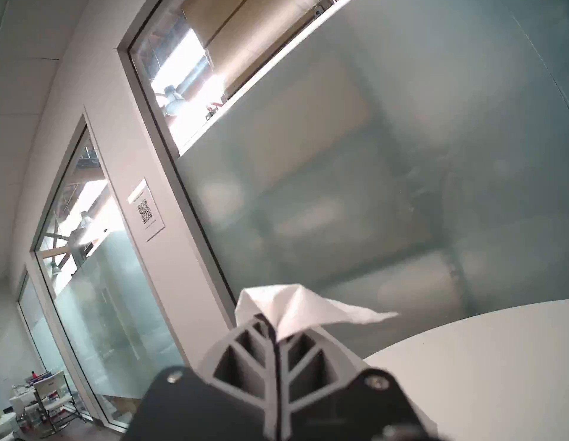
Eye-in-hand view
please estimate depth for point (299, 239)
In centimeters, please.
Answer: 112.8 centimeters
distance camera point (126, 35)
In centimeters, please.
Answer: 133.3 centimeters
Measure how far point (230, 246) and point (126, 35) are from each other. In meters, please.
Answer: 1.204 meters
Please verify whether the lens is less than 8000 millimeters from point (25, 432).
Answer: yes
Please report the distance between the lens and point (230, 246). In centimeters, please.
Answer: 132.3 centimeters
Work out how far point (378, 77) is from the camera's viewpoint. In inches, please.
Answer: 34.2 inches
